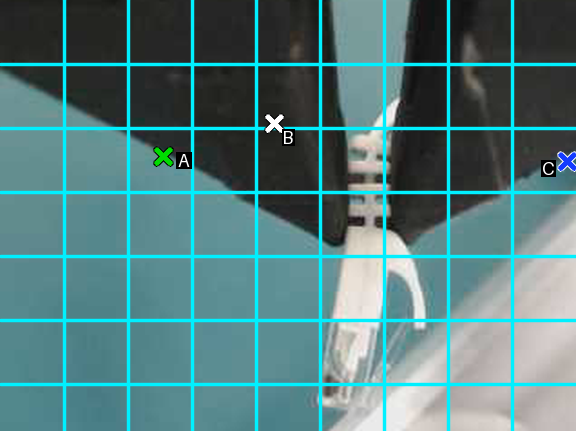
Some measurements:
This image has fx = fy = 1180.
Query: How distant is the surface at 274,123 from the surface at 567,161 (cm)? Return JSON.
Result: {"value_cm": 13.3}
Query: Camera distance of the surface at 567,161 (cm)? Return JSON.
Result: {"value_cm": 22.2}
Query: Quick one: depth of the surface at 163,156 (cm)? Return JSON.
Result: {"value_cm": 22.1}
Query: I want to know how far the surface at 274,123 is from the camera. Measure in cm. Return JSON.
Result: {"value_cm": 10.1}
